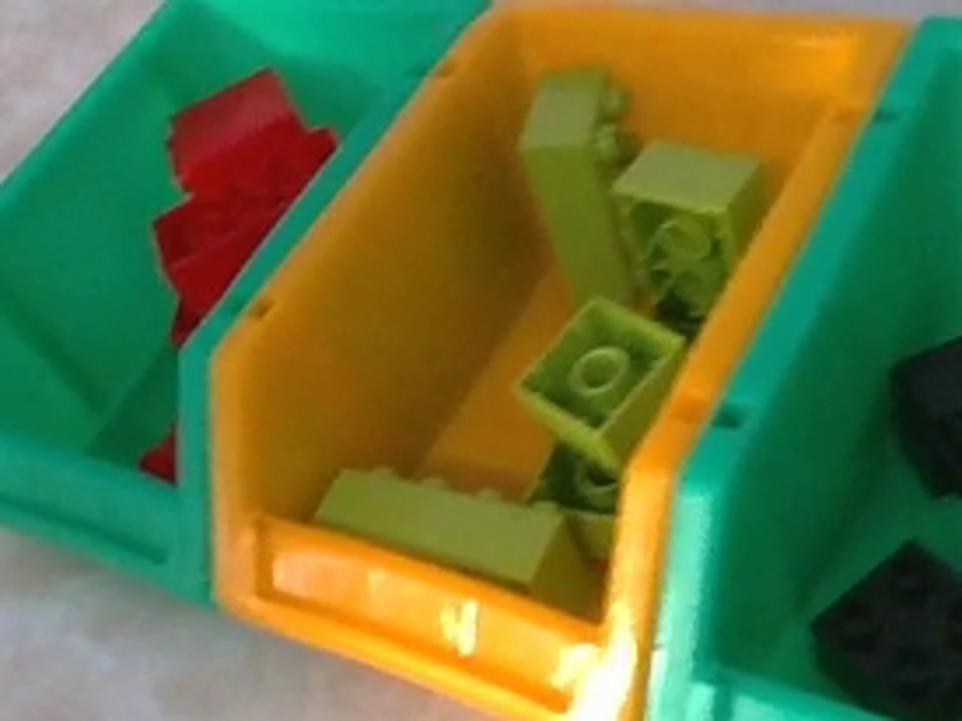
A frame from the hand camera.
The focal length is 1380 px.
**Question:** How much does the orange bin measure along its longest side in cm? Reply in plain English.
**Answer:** Maybe 18 centimeters.

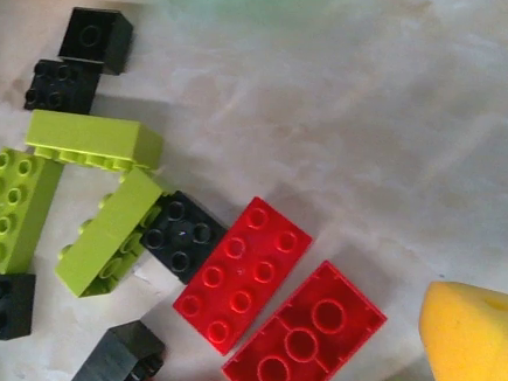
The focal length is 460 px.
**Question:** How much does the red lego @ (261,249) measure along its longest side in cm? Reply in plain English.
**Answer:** Maybe 6 centimeters.

